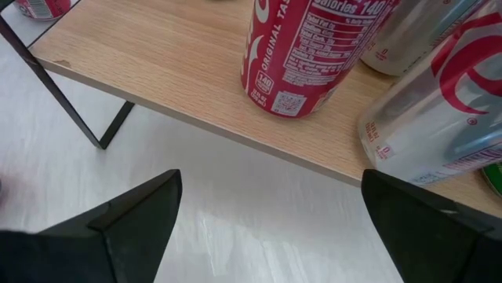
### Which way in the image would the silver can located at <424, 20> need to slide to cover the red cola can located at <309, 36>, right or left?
left

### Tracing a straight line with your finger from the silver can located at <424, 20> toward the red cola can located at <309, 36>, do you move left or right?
left

